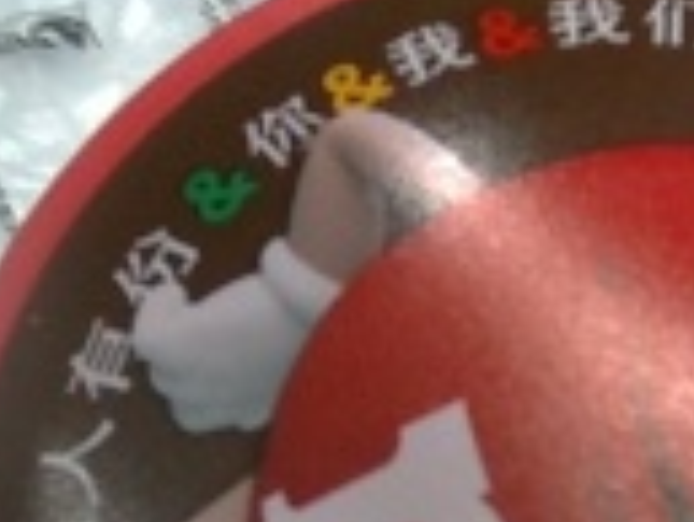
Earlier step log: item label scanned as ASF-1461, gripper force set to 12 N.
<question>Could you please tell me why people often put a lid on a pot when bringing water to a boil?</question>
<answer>A lid traps heat and steam, so the water boils sooner.</answer>
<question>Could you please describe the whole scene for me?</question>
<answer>A round item with a red rim, a brown band and a red central area fills most of the slightly blurry view. Pale Chinese characters separated by green, yellow and red ampersands curve along the band, and a bent arm with a white glove is printed there too. A pale, shiny, crinkled-looking material is visible in the upper left corner.</answer>
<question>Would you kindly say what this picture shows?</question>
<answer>It shows a close-up of a round brown and red printed surface with Chinese characters, colorful ampersands and a cartoon-like arm wearing a white glove.</answer>
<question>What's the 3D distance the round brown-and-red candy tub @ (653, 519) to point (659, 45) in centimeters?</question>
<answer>2.8 centimetres</answer>
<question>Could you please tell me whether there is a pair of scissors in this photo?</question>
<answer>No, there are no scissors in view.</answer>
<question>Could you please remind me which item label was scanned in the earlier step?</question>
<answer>ASF-1461</answer>
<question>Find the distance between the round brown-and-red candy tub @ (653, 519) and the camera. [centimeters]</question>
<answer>5.8 centimetres</answer>
